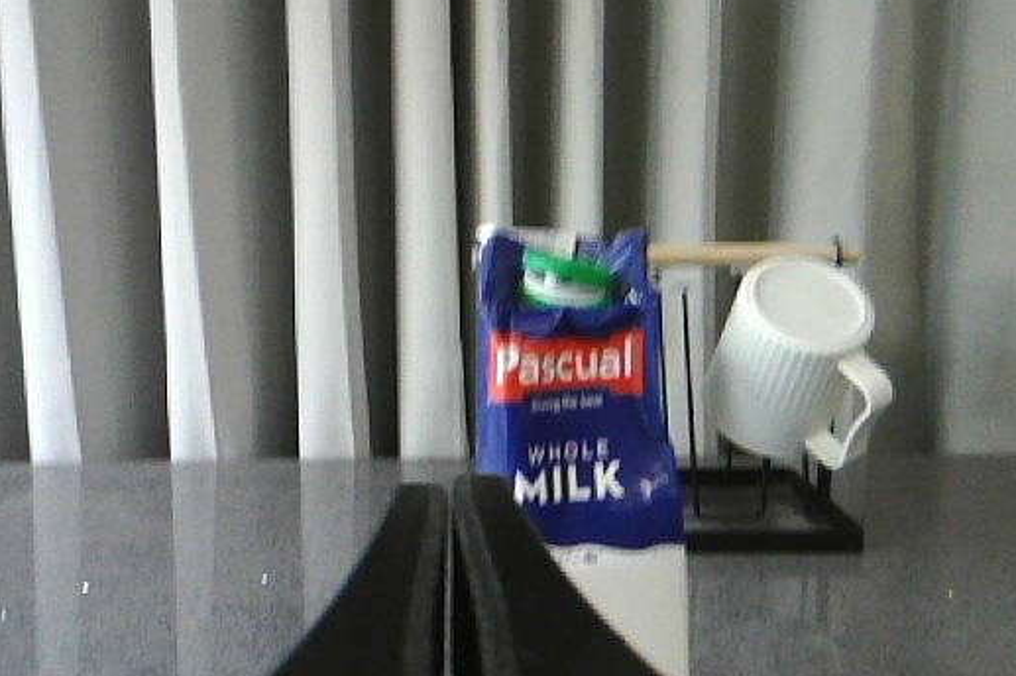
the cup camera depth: 21.3 in
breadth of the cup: 3.8 in
